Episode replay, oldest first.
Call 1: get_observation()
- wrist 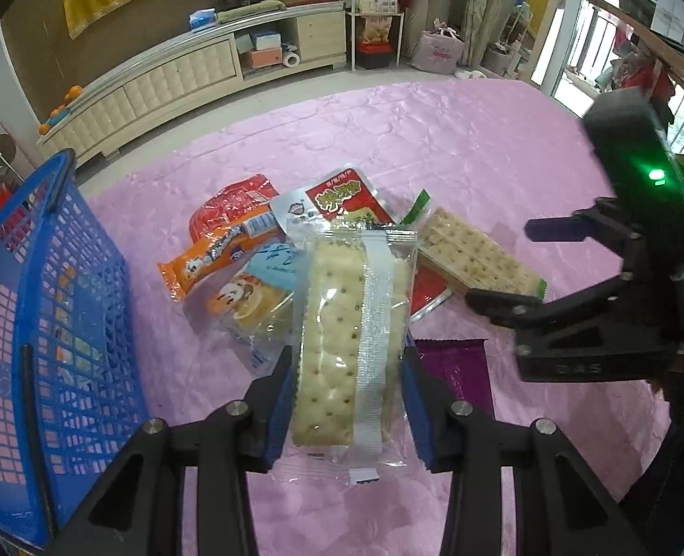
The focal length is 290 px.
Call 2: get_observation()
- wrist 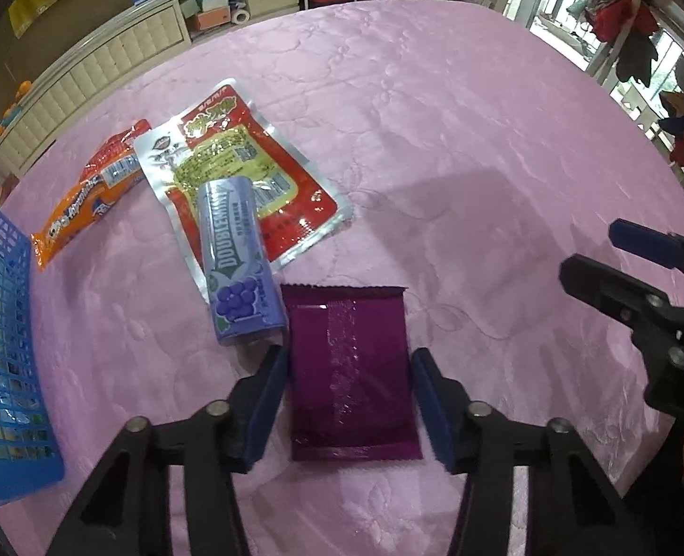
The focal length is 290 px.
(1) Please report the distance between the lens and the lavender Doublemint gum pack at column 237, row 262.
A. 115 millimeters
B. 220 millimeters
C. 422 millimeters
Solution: A
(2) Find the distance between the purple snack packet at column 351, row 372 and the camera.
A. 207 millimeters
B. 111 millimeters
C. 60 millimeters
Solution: B
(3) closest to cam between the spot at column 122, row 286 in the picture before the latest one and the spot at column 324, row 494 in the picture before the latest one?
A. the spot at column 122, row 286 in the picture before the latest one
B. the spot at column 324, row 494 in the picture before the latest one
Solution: B
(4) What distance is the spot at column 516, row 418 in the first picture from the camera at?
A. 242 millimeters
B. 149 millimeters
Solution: B
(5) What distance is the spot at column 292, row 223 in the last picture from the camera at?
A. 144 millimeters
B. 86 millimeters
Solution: A
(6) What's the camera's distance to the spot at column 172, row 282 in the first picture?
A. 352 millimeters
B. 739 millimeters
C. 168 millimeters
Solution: C
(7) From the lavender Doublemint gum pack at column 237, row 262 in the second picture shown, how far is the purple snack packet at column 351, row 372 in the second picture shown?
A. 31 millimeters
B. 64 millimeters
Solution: B
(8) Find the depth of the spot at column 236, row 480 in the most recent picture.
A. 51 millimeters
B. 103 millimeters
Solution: B
